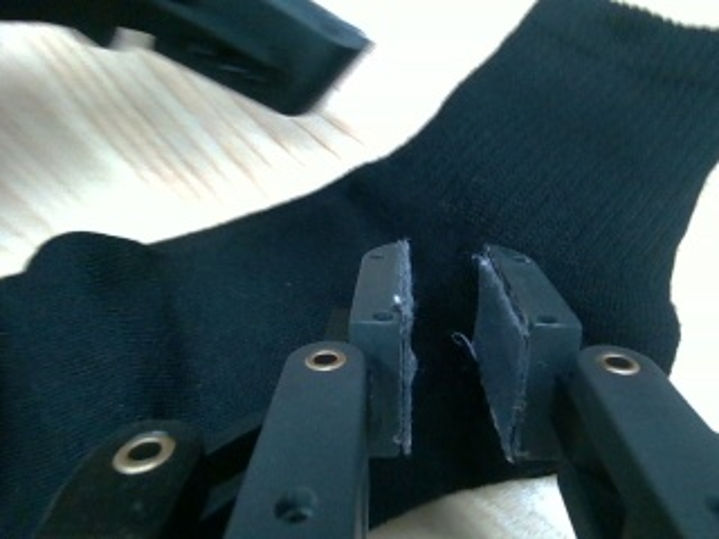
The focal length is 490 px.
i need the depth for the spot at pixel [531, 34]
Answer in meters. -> 0.156
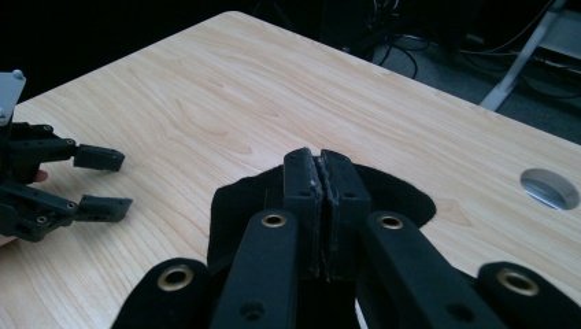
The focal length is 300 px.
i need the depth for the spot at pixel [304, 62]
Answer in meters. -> 0.440
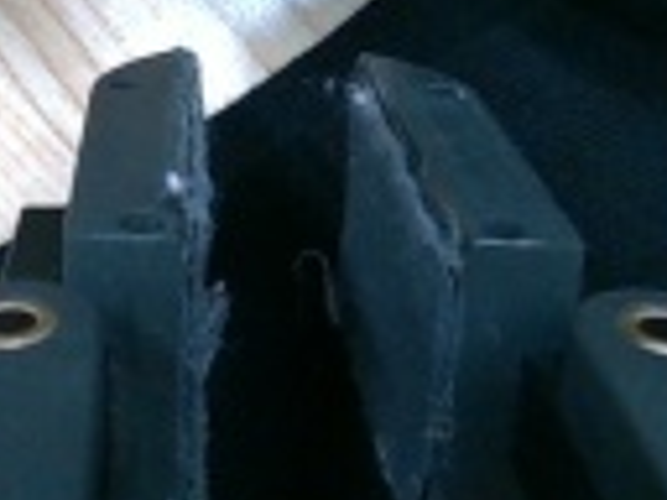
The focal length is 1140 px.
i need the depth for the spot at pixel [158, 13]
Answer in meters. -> 0.127
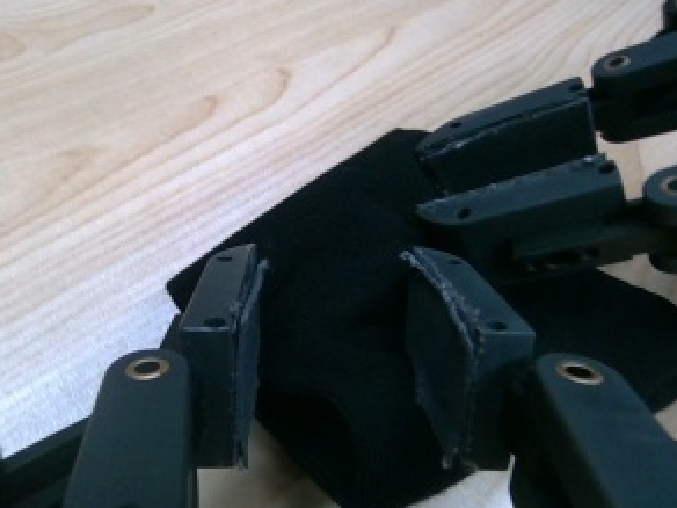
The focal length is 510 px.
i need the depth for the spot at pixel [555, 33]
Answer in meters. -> 0.259
